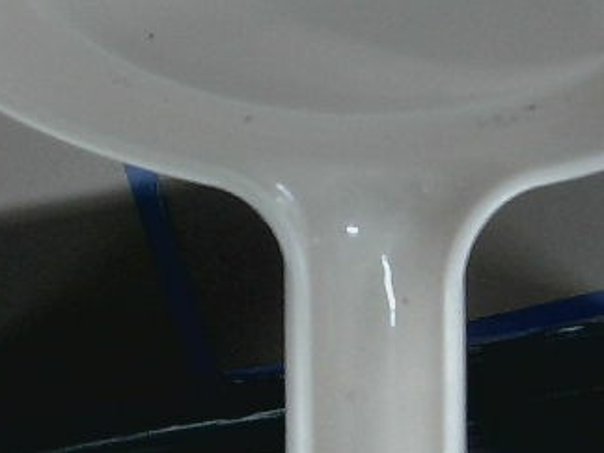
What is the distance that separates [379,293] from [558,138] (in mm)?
53

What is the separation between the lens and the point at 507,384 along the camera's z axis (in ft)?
0.884

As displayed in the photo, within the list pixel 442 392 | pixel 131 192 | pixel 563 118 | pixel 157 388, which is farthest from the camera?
pixel 157 388

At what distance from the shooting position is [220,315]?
0.972ft

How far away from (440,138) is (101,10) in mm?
83

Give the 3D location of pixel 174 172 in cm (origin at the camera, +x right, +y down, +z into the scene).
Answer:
(-2.3, -1.0, 15.4)

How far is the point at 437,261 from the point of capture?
144 mm

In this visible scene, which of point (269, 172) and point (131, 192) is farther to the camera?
point (131, 192)

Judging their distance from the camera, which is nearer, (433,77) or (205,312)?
(433,77)

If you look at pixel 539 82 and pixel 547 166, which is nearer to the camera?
pixel 547 166

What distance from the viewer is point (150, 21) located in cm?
20.0

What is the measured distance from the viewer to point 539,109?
0.625ft

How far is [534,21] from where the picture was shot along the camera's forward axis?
0.654 feet

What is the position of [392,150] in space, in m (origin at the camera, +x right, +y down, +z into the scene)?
(0.018, -0.015, 0.174)

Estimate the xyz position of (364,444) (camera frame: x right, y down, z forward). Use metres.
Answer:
(0.010, 0.036, 0.141)

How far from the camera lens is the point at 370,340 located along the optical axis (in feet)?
0.471

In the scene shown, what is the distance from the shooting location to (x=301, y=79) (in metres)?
0.201

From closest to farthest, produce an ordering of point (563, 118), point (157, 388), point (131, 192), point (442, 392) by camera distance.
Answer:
point (442, 392)
point (563, 118)
point (131, 192)
point (157, 388)

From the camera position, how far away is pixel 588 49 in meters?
0.199

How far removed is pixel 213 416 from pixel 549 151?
0.521 ft

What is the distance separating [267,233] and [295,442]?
0.146 meters

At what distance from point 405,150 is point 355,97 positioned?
3.1 centimetres

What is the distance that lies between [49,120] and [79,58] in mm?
40
